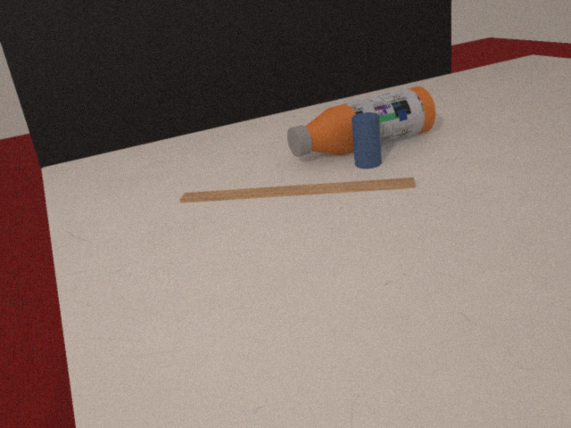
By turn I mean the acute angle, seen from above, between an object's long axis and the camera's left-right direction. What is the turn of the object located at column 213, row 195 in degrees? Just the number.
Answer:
7
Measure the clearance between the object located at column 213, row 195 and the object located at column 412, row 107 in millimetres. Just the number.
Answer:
53
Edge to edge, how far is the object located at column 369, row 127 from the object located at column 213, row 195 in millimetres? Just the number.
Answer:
39
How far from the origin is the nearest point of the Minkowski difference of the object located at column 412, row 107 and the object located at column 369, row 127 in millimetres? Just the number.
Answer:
9
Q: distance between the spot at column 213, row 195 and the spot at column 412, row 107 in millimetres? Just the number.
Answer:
233
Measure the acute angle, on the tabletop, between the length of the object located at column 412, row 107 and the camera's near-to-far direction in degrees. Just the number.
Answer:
67
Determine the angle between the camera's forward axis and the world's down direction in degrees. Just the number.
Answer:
66
